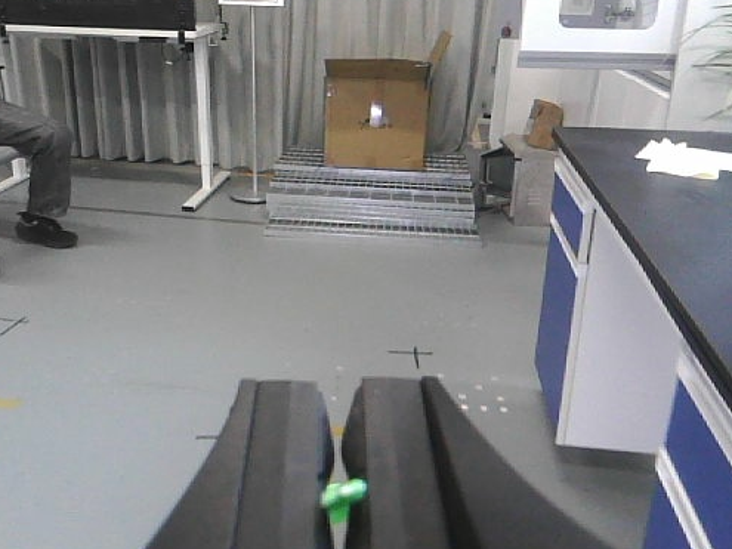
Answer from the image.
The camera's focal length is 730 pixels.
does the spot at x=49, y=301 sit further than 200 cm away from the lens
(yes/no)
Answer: Yes
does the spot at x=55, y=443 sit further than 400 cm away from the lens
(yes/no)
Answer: No
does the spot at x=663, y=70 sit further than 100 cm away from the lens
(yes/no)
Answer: Yes
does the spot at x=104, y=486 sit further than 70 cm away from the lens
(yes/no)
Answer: Yes
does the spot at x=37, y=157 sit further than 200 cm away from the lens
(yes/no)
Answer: Yes
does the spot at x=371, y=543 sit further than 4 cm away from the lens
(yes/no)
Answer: Yes
